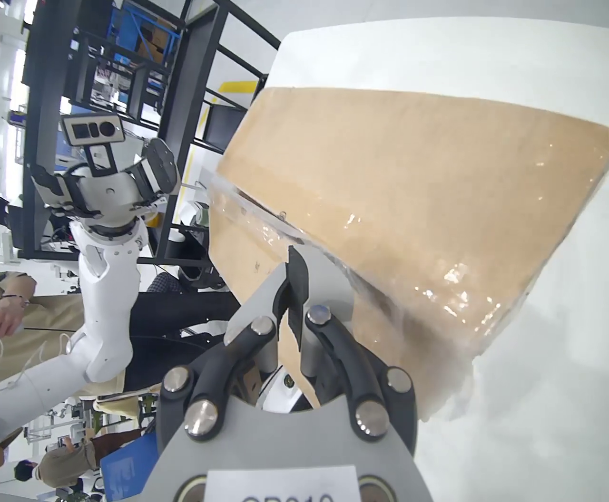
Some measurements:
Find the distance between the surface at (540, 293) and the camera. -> 20.0 cm.
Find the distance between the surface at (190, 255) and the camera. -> 137.5 cm.
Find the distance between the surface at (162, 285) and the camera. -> 125.3 cm.
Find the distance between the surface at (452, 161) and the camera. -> 12.0 cm.
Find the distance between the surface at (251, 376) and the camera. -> 7.5 cm.
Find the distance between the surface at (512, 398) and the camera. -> 20.7 cm.
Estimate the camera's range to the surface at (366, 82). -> 35.9 cm.
